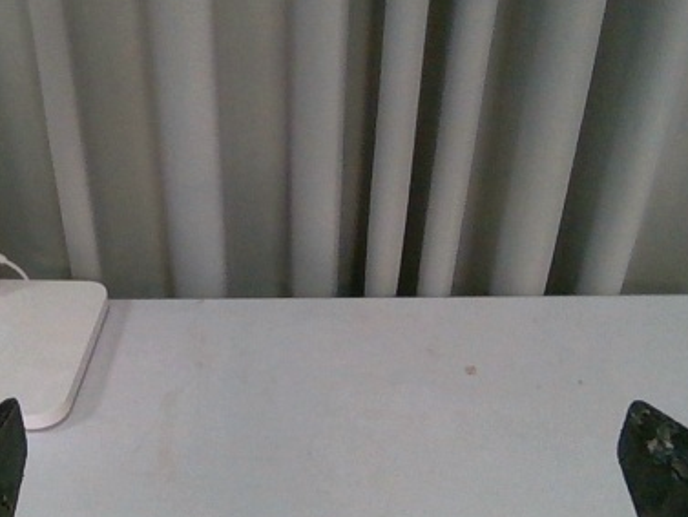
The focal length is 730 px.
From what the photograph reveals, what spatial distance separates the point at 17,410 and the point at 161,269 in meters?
0.565

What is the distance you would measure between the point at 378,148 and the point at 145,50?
0.195 m

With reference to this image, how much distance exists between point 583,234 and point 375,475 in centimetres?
30.8

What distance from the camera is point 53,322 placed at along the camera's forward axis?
520 millimetres

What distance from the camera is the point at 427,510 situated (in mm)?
417

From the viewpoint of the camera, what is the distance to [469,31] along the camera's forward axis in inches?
20.57

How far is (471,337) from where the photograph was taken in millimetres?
564

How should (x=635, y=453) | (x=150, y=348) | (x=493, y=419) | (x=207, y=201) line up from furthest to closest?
(x=207, y=201)
(x=150, y=348)
(x=493, y=419)
(x=635, y=453)

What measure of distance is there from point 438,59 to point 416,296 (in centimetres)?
20.2

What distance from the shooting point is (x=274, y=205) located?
0.622m

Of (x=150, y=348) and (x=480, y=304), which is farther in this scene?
(x=480, y=304)

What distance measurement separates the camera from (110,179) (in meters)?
0.596

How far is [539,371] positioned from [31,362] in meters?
0.354

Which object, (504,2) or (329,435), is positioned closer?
(329,435)

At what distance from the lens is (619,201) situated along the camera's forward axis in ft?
1.981

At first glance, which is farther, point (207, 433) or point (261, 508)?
point (207, 433)

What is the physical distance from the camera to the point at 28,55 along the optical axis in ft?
1.770

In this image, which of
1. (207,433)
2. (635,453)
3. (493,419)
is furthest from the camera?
(493,419)

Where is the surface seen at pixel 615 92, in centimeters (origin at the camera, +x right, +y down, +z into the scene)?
(20.3, -12.6, 57.7)

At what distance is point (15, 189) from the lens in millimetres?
595

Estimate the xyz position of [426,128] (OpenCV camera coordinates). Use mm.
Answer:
(63, -102, 587)

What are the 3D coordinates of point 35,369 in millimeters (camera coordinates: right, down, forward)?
(-209, 76, 472)

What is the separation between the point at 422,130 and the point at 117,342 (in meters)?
0.289
